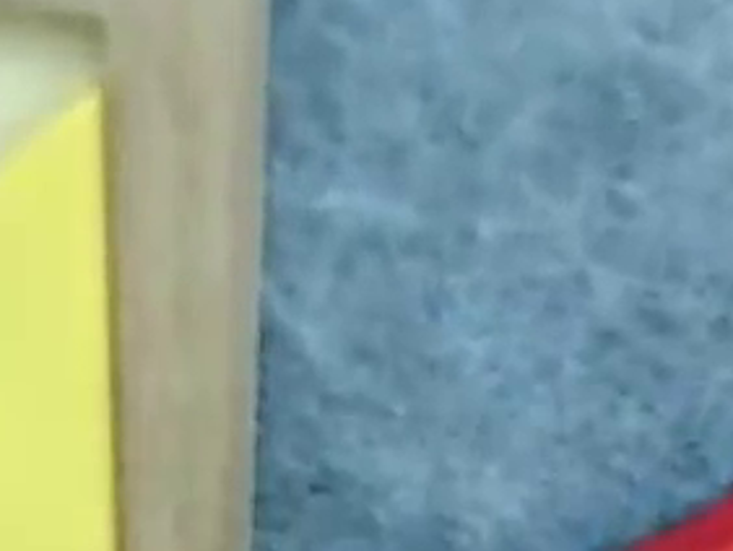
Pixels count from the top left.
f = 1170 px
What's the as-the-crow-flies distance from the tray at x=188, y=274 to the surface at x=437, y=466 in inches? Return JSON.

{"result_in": 1.2}

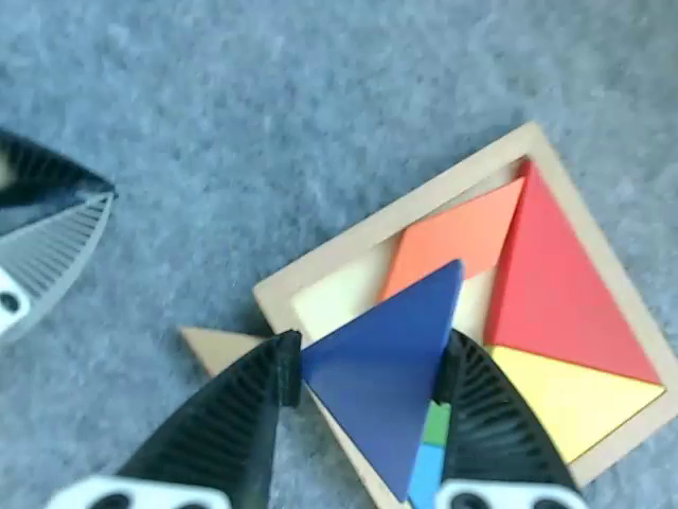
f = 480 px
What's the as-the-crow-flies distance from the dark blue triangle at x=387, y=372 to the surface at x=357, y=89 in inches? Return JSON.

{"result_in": 4.5}

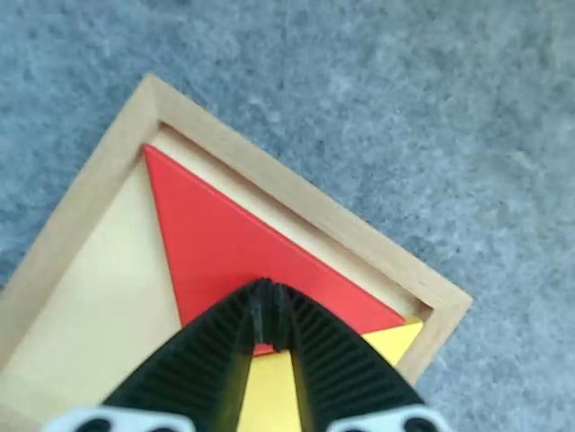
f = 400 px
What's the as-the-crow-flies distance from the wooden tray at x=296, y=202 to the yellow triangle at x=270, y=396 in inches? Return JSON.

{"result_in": 2.5}

